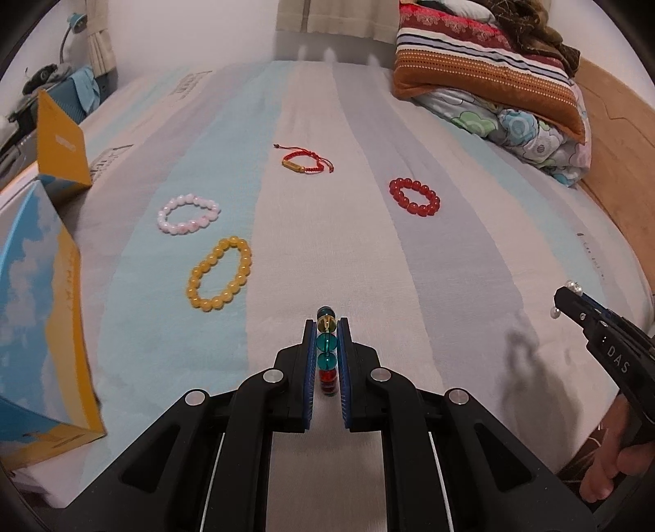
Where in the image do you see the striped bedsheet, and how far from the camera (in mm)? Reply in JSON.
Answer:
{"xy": [369, 266], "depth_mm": 233}

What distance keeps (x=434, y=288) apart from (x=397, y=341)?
71 millimetres

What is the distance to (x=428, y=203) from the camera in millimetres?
310

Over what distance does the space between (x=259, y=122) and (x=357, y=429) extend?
20.25 inches

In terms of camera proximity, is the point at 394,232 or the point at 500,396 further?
the point at 394,232

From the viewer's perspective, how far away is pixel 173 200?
0.837 ft

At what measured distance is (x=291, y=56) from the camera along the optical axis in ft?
2.599

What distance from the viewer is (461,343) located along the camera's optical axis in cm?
19.6

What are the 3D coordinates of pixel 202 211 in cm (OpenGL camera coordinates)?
(-13.7, 6.4, -25.2)

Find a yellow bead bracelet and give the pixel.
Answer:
[220, 274]

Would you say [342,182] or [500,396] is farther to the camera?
[342,182]

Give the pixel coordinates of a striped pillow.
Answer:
[487,74]

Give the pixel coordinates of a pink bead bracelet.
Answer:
[187,214]

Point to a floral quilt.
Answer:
(524, 135)

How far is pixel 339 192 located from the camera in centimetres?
29.5

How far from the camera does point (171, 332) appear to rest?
17.2 cm

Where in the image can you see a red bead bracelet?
[414,197]

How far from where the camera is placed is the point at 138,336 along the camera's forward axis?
0.539 feet

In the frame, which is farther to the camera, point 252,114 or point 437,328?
point 252,114

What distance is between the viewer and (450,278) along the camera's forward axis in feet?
0.777

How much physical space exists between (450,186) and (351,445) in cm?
37.6

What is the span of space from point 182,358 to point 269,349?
0.070 meters

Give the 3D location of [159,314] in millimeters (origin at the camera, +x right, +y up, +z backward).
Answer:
(-142, -39, -179)
